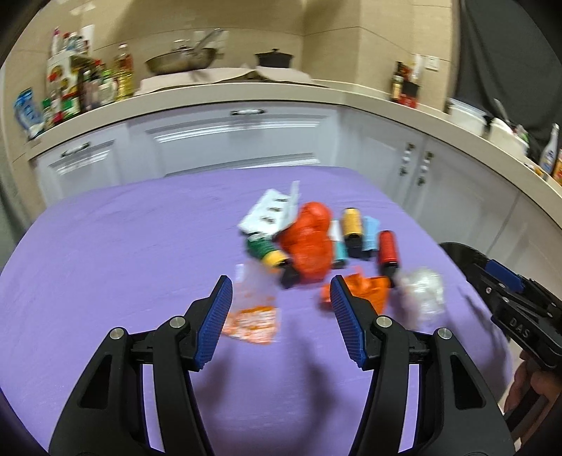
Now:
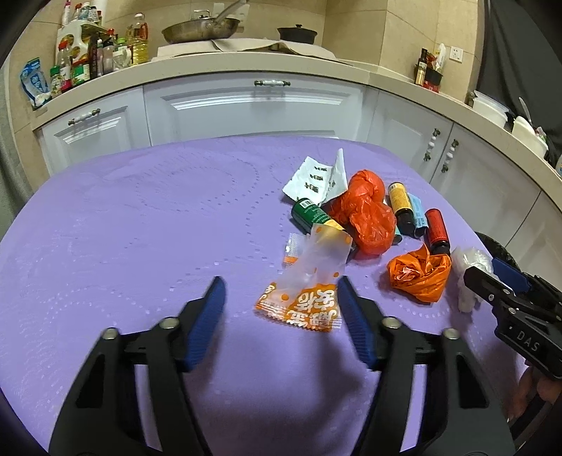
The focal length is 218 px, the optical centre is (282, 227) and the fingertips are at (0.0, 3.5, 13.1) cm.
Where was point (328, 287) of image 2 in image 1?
[265, 308]
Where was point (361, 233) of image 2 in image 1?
[300, 261]
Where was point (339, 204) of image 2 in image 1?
[285, 236]
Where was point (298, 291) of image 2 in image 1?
[239, 312]
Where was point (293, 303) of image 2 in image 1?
[235, 321]
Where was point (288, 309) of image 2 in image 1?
[233, 325]
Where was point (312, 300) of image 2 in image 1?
[252, 318]
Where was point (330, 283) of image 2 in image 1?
[267, 305]
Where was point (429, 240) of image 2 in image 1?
[378, 261]
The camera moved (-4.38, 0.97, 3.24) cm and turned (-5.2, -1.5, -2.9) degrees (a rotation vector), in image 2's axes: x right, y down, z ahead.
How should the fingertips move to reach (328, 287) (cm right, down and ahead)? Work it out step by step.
Match in image 1: (265, 308)
Lens distortion: small
Corrected for the turn = (265, 308) rotated by (5.2, 1.5, 2.9) degrees = (268, 285)
Disparity in x = 268 − 328 = -60 px
Pixels from centre = 268 − 282 = -14 px
Depth = (focal length × move right − pixels from centre × move ahead) ÷ disparity = (218 × (-4.38) − (-14) × 3.24) ÷ (-60) = (-954.84 − (-45.36)) ÷ (-60) = -909.48 ÷ (-60) = 15.2 cm
Right of the camera ≈ 3.3 cm
Down from the camera ≈ 4.4 cm
Offset = (right, down, depth) − fingertips = (3.3, 4.4, 15.2) − (0.0, 3.5, 13.1) = (3.3, 0.9, 2.1) cm
Between the fingers? no
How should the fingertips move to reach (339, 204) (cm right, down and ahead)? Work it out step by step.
Match in image 1: (285, 236)
Lens distortion: small
Corrected for the turn = (285, 236) rotated by (5.2, 1.5, 2.9) degrees = (291, 216)
Disparity in x = 291 − 339 = -48 px
Pixels from centre = 291 − 282 = 9 px
Depth = (focal length × move right − pixels from centre × move ahead) ÷ disparity = (218 × (-4.38) − 9 × 3.24) ÷ (-48) = (-954.84 − 29.16) ÷ (-48) = -984 ÷ (-48) = 20.5 cm
Right of the camera = (x − centre x) × depth ÷ focal length = (339 − 282) × 20.5 ÷ 218 = 5.4 cm
Down from the camera = (y − centre y) × depth ÷ focal length = (204 − 227) × 20.5 ÷ 218 = -2.2 cm
Offset = (right, down, depth) − fingertips = (5.4, -2.2, 20.5) − (0.0, 3.5, 13.1) = (5.4, -5.7, 7.4) cm
Between the fingers? no
